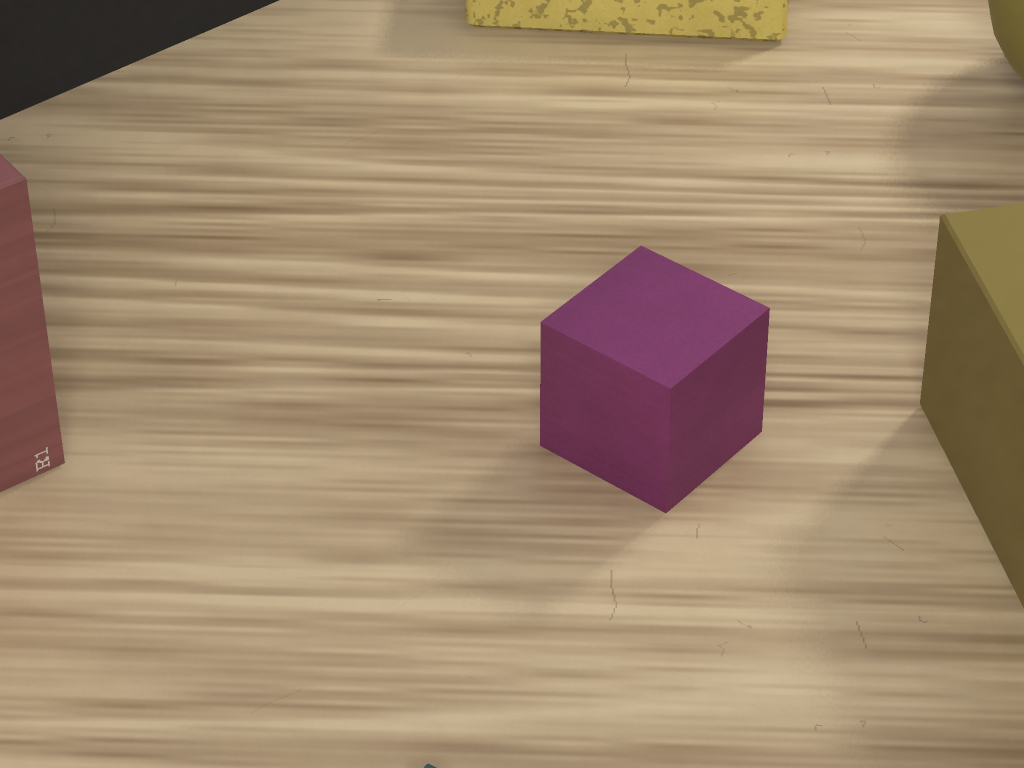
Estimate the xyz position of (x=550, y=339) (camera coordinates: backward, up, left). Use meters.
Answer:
(-0.647, 0.010, -0.008)

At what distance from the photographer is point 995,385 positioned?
624 millimetres

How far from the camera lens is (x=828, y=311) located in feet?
2.32

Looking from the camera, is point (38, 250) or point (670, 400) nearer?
point (670, 400)

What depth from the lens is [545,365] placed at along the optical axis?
65.3 centimetres

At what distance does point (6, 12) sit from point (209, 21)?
66 mm

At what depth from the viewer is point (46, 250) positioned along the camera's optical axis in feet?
2.38

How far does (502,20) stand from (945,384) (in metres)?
0.20

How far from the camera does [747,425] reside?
0.67 meters

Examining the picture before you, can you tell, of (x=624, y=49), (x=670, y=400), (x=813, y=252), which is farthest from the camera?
(x=624, y=49)

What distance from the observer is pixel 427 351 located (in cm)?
69.5

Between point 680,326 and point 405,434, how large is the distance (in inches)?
2.78

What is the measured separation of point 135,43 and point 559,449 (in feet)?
0.64

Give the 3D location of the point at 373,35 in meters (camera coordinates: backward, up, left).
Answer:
(-0.798, 0.094, 0.037)

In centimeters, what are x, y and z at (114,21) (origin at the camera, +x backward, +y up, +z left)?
(-77.7, 9.5, 10.4)

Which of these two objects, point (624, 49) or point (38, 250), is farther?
point (624, 49)

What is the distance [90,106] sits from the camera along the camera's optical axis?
0.77 meters

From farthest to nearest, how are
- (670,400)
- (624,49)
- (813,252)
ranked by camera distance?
(624,49) > (813,252) > (670,400)

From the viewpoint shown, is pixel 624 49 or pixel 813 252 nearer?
pixel 813 252

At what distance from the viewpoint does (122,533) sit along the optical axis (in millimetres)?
647

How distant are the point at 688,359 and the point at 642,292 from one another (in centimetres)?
2.5

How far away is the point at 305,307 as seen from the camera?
0.71 meters
